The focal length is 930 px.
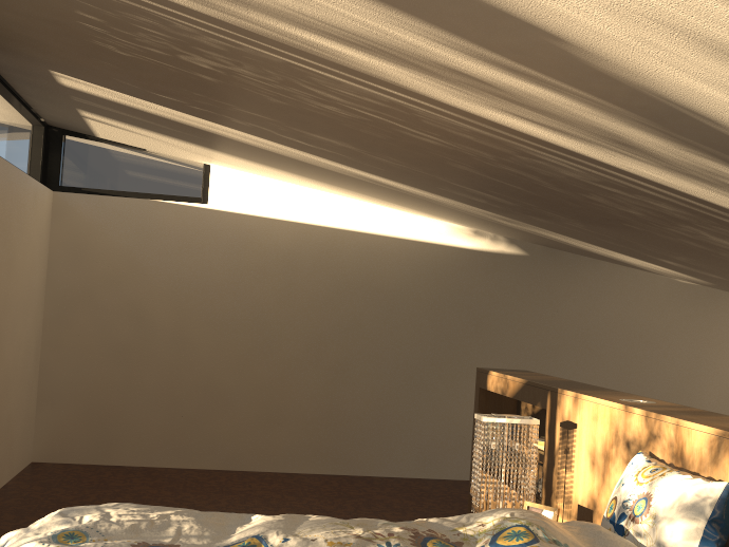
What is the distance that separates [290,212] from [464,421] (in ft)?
6.91

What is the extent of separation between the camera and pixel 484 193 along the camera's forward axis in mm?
5717

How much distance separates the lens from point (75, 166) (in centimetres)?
696

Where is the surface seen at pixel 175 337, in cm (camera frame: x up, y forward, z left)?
(-48, 695, 140)

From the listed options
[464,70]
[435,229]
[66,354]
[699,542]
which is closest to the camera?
[699,542]

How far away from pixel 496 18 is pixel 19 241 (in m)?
4.01

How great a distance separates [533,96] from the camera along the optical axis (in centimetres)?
351

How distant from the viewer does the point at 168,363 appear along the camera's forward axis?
6.93 metres

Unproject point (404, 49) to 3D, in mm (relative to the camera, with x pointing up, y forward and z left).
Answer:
(790, 3293, -140)

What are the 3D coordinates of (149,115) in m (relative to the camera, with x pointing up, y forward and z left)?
(0.95, 5.64, 1.30)

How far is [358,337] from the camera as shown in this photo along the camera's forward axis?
23.5 feet

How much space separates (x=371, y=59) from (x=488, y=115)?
2.16ft

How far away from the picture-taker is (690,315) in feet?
24.8

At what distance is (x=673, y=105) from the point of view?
3.24 metres

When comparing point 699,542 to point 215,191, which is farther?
point 215,191

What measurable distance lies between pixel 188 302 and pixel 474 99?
3.80 m

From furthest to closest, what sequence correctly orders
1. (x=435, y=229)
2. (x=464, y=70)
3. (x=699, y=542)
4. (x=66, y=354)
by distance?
(x=435, y=229)
(x=66, y=354)
(x=464, y=70)
(x=699, y=542)

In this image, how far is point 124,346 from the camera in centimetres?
689

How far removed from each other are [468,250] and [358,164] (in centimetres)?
190

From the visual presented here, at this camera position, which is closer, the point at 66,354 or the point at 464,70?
the point at 464,70

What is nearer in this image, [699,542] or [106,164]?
[699,542]

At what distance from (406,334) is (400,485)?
1146mm

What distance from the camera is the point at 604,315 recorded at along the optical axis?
24.5 feet
